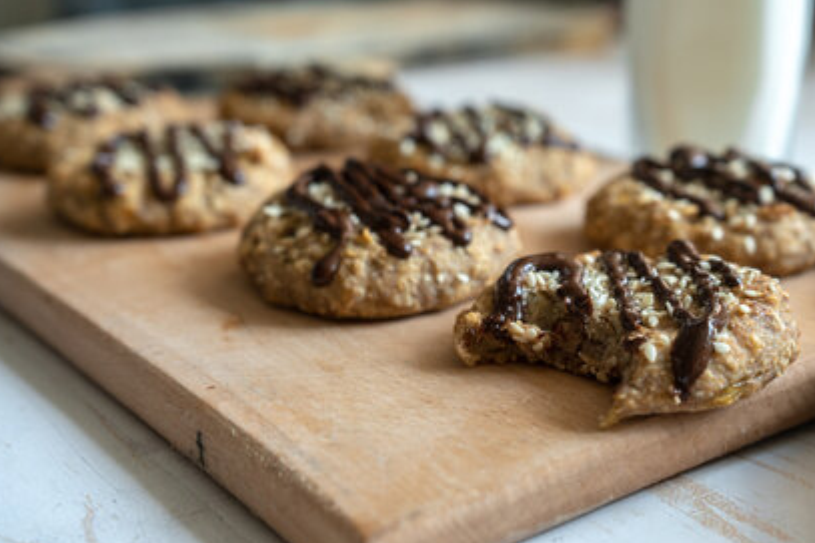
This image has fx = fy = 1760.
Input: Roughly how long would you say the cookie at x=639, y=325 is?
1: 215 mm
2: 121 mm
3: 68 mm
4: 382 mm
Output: 3: 68 mm
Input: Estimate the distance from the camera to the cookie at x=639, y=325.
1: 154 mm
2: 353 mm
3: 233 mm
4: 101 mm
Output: 2: 353 mm
